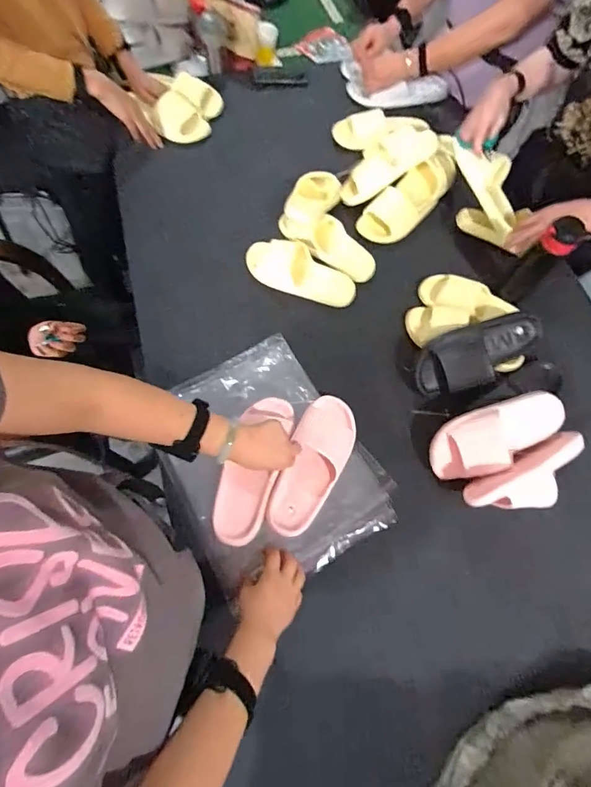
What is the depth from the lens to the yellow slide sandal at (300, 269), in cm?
88.8
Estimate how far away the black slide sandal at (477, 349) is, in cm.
78.1
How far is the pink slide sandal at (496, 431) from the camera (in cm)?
71.8
